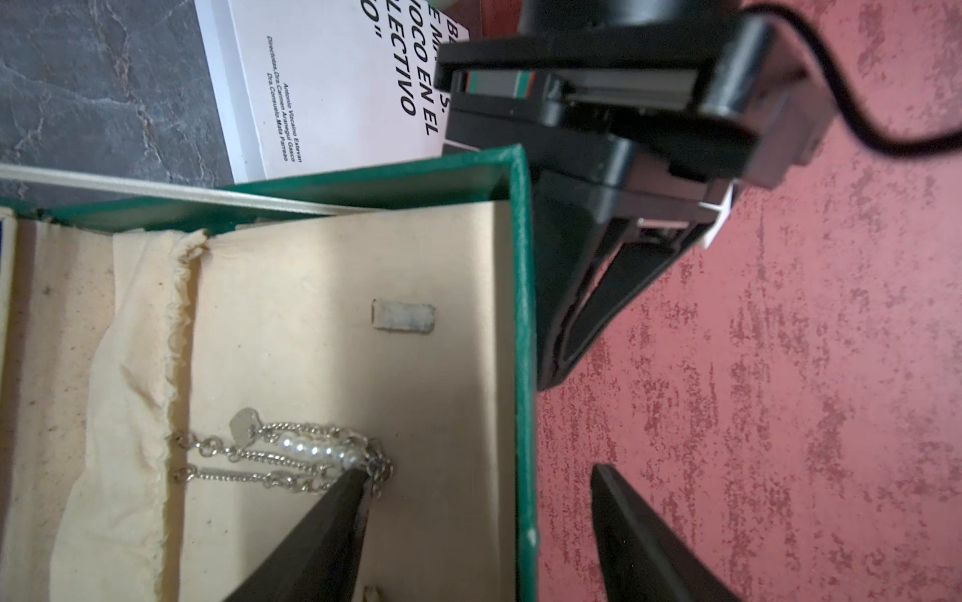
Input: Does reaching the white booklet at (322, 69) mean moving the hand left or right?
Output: left
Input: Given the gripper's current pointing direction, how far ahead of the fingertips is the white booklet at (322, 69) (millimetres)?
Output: around 182 mm
